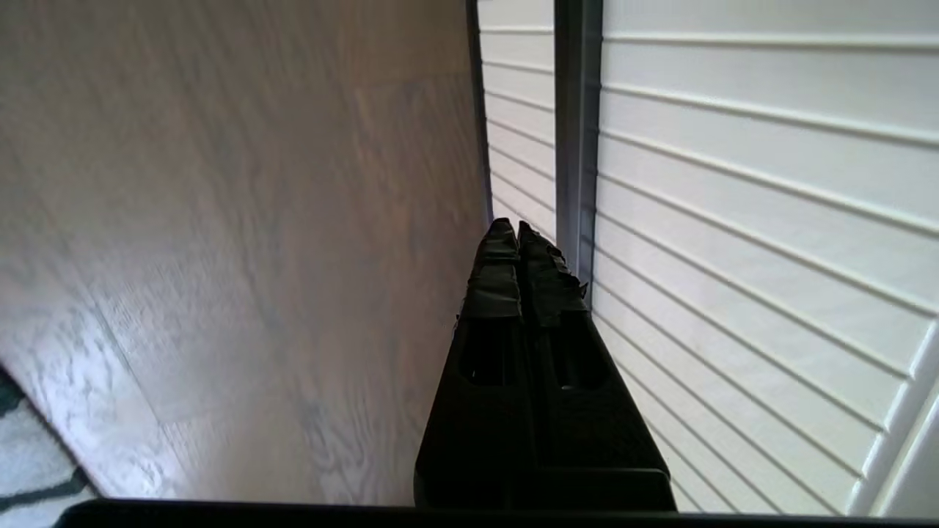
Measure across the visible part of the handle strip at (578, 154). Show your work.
Real span ≈ 2.2 cm
Opposite edges: (556, 154), (597, 154)
Span in pixels = 597 − 556 = 41 px
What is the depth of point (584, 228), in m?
0.258
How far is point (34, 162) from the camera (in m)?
0.370
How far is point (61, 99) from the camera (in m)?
0.362
